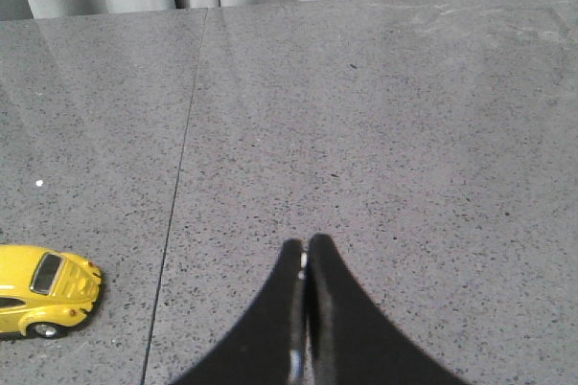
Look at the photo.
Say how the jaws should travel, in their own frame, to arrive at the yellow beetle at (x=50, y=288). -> 14.4 centimetres to the left, 9.6 centimetres down, 11.9 centimetres forward
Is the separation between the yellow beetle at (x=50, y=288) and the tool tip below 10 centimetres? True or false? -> False
